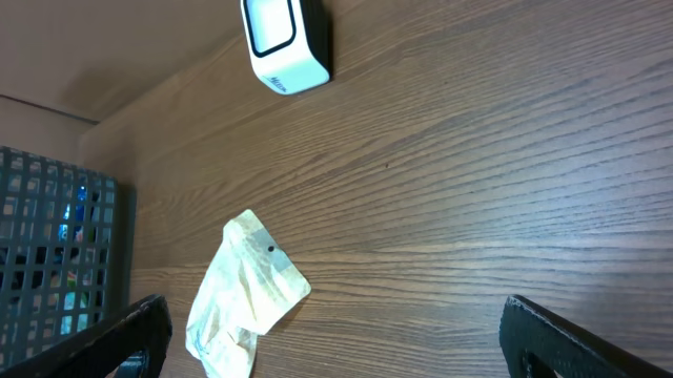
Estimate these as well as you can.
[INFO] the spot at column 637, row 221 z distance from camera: 23.9 centimetres
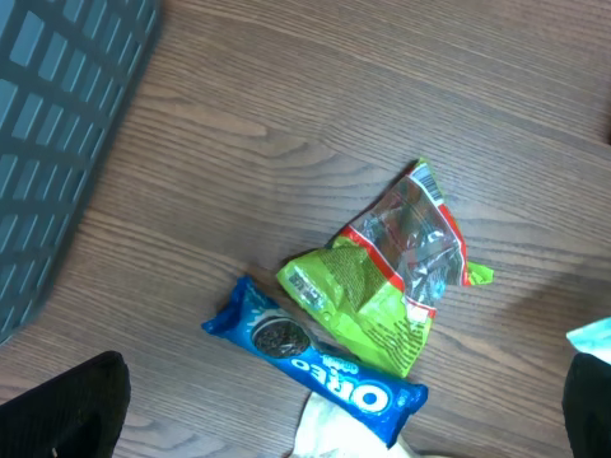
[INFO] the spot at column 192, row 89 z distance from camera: 38.3 centimetres
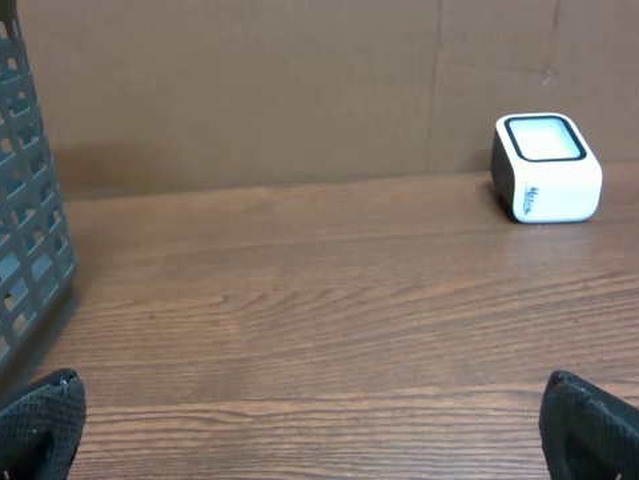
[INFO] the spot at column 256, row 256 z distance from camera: 46.4 centimetres
